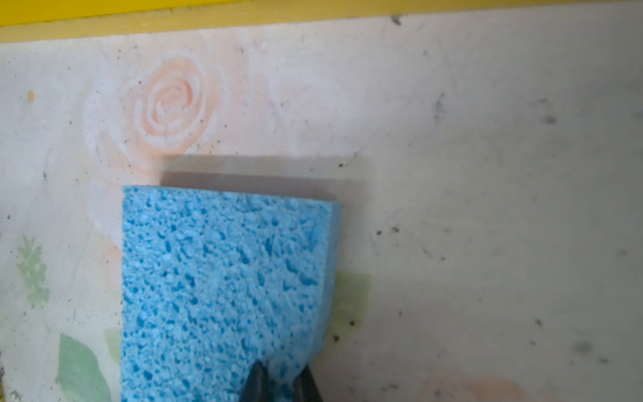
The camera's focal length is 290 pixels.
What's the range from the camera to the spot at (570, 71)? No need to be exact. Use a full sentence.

From where the picture was taken, the spot at (570, 71) is about 9 centimetres away.

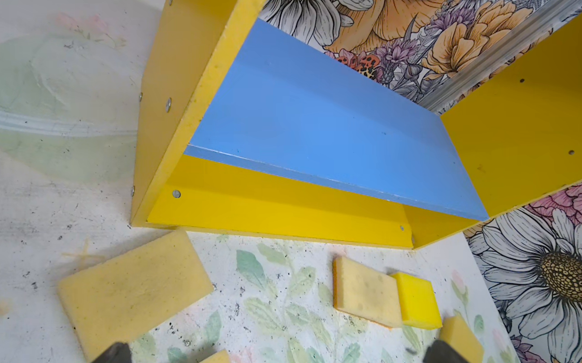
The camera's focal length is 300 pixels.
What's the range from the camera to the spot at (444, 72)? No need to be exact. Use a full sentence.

From where the picture was taken, the spot at (444, 72) is about 87 centimetres away.

